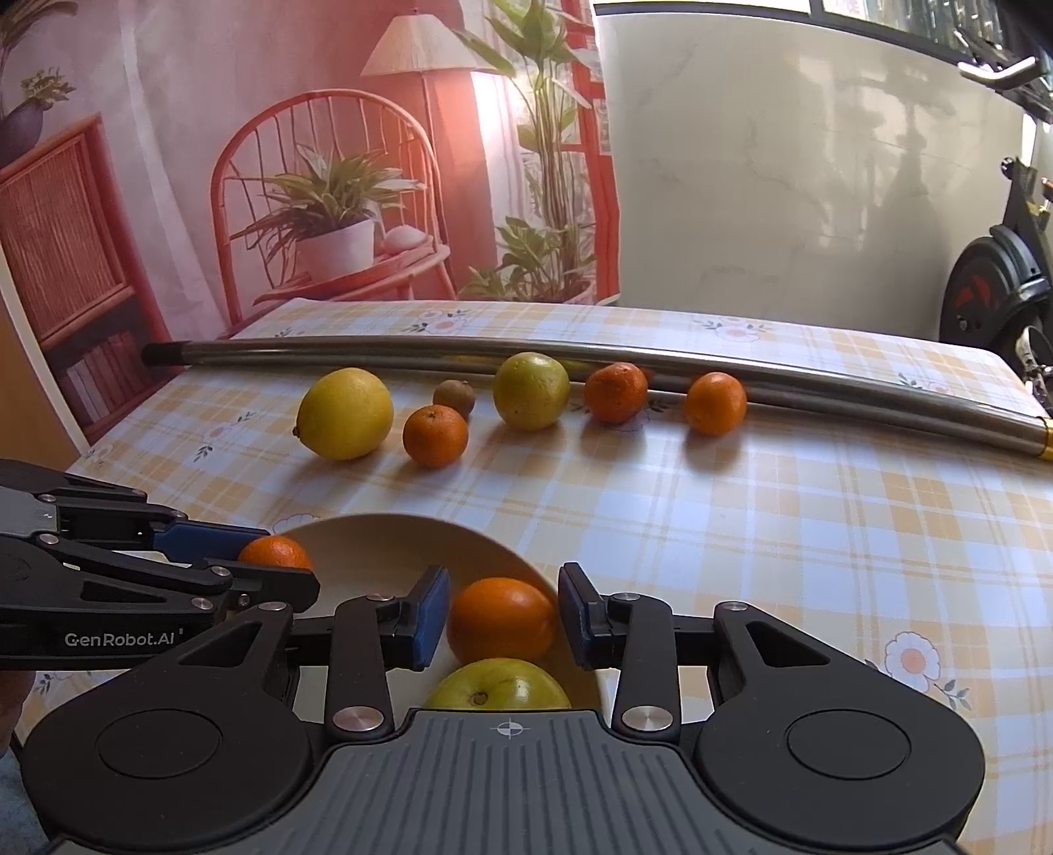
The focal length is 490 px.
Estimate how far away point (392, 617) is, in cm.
10.3
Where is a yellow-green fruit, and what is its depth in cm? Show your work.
Pixel: (345, 417)
Endpoints: (319, 455), (372, 375)
Apparent size = sqrt((372 - 319)^2 + (455 - 375)^2) = 96 px
Actual size: about 5.8 cm
Depth = focal length * actual size / apparent size = 490 * 5.8 / 96 = 29.6 cm
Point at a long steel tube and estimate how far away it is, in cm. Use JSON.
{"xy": [828, 393], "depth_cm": 25.7}
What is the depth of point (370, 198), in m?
0.733
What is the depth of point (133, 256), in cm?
52.4
